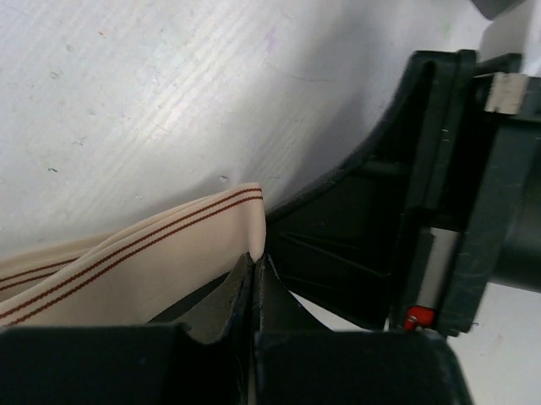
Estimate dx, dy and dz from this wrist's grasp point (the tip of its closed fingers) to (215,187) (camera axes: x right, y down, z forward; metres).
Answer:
(-0.022, -0.033, 0.016)

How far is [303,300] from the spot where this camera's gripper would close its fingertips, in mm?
54

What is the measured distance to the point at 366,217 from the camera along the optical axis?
0.123m

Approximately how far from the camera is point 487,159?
87 millimetres

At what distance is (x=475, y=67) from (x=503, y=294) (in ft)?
0.693

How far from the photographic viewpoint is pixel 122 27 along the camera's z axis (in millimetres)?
143

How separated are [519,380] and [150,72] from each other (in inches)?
13.18

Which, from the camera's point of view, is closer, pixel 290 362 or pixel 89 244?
pixel 290 362

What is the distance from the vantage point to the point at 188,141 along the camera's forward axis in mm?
157

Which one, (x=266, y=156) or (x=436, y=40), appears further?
(x=436, y=40)

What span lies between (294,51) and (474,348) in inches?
9.32

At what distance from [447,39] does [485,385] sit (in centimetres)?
24.7

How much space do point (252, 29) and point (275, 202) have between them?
0.284ft

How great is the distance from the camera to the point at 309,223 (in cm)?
13.4

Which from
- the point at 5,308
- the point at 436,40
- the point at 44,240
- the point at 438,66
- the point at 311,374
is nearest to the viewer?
the point at 311,374

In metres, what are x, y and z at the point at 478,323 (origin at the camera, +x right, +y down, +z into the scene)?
(0.145, 0.085, 0.234)

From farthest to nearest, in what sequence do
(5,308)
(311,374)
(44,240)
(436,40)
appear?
(436,40), (44,240), (5,308), (311,374)

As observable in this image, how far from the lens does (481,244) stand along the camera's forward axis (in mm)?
92

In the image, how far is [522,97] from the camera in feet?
0.260

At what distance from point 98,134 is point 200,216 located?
0.059m

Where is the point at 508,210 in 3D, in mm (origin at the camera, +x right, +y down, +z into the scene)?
(62, 1, 88)

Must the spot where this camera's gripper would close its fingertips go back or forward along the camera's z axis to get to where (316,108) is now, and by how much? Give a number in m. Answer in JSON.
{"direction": "forward", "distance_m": 0.027}

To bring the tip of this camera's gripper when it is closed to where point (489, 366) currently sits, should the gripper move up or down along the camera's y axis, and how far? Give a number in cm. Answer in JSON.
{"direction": "down", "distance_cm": 9.7}

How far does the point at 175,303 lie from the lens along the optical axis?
141 mm

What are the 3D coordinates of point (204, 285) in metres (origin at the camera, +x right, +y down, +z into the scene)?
(-0.032, 0.036, 0.146)

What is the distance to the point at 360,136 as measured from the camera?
18.5 centimetres

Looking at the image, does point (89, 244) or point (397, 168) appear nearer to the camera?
point (397, 168)
